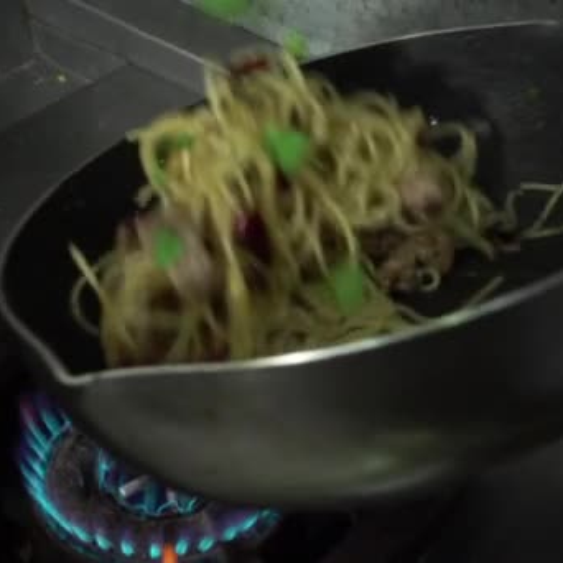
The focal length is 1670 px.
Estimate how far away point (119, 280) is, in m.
0.701
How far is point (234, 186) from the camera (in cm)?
68.9
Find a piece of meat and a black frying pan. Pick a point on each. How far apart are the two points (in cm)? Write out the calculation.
Piece of meat: pixel (409, 257), depth ≈ 71.5 cm
Black frying pan: pixel (446, 364), depth ≈ 56.3 cm
Offset across the image ≈ 3.8 cm
Depth offset = 71.5 - 56.3 = 15.2 cm
Total distance = √(offset across the image² + depth offset²) = √(3.8² + 15.2²) = 15.7 cm
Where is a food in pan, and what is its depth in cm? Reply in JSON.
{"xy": [293, 221], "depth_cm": 69.6}
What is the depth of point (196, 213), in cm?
68.5
